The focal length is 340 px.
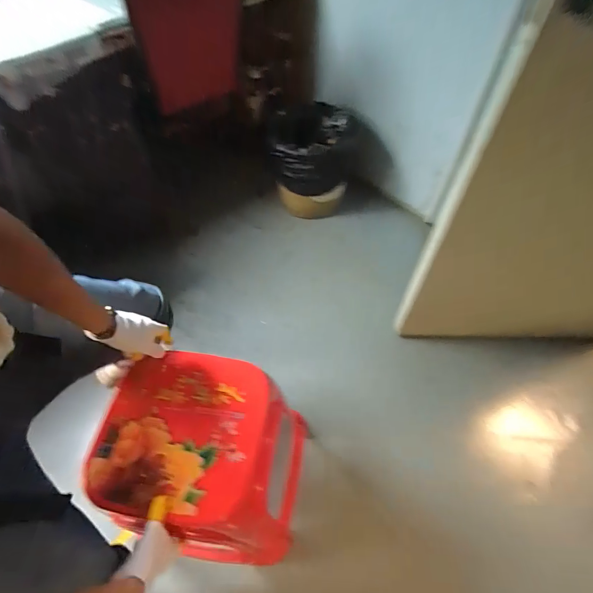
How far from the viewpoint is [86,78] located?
971 millimetres

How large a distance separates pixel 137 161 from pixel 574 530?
1716mm

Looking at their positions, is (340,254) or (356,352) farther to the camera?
(340,254)

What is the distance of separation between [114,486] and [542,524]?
1.068 metres

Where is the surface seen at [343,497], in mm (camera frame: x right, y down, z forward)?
(138, 591, 974)

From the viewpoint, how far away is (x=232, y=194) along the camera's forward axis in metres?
1.441

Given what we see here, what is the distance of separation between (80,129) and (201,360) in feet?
2.801

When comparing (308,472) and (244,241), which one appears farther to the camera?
(244,241)

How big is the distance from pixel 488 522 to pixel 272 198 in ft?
4.416

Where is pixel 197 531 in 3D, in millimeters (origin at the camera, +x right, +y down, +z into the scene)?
(-170, 405, 573)

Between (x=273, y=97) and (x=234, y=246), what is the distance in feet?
2.219

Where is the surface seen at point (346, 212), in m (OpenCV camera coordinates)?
(0.234, -0.387, 1.613)

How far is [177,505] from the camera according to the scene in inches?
21.13

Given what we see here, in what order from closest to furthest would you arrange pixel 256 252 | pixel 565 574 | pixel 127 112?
pixel 565 574 < pixel 127 112 < pixel 256 252

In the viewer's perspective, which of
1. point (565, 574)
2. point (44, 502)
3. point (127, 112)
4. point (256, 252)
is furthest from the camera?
point (256, 252)

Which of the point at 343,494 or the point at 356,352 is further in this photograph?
the point at 356,352

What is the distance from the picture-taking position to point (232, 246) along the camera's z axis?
1479 millimetres

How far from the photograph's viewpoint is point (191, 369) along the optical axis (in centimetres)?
67.3

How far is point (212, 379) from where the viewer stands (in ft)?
2.173

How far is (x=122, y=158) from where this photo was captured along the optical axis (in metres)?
1.182

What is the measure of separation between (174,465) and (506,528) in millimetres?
905

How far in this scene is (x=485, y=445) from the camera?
1025 millimetres

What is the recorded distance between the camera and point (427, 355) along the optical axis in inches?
48.09
